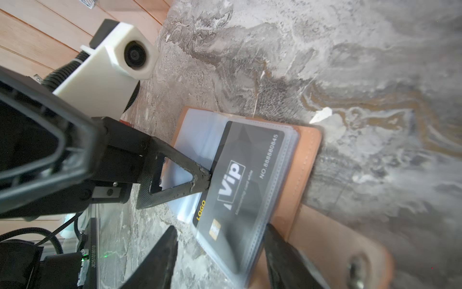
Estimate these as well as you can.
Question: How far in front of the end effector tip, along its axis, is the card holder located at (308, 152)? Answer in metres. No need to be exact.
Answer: 0.02 m.

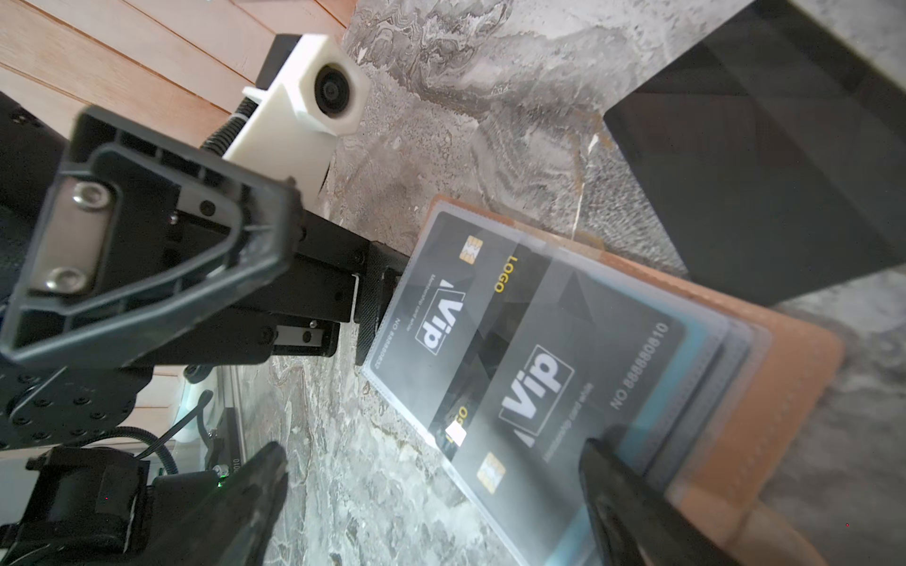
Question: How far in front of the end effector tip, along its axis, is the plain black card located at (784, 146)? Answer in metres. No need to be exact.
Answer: 0.03 m.

